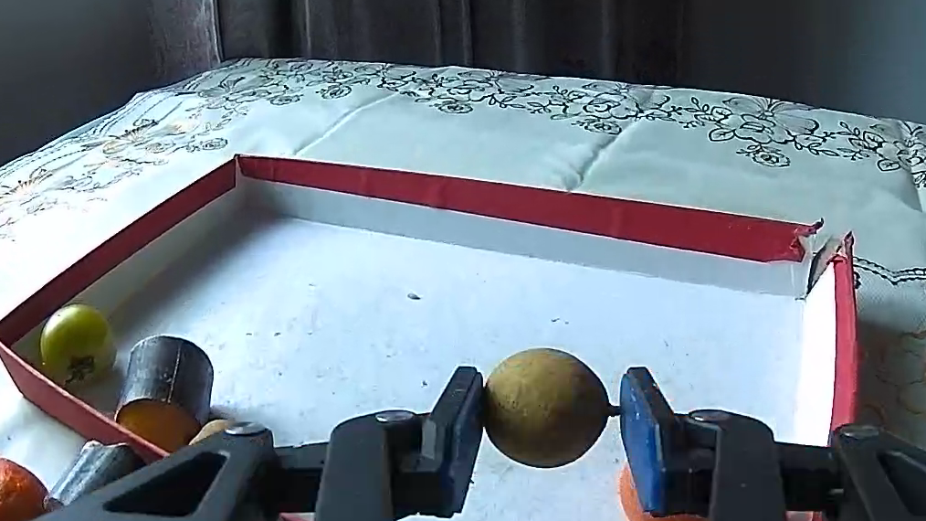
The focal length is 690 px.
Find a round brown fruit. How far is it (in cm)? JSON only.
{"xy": [546, 408], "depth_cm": 12.3}
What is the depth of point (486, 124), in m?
0.485
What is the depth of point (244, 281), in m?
0.312
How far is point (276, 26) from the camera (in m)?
0.761
